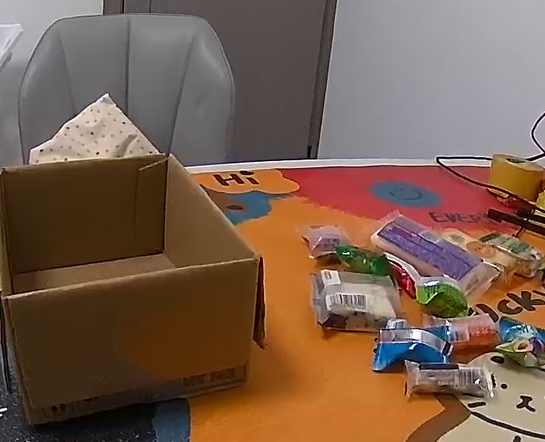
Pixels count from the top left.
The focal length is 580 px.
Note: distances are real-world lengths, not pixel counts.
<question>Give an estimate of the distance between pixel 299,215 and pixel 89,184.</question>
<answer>About 259 millimetres.</answer>
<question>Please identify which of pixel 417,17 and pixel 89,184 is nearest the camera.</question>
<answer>Pixel 89,184.</answer>
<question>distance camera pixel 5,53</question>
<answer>About 1701 millimetres.</answer>
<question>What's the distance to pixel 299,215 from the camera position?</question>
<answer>About 667 millimetres.</answer>
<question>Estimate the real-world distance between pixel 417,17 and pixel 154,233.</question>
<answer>About 1462 millimetres.</answer>
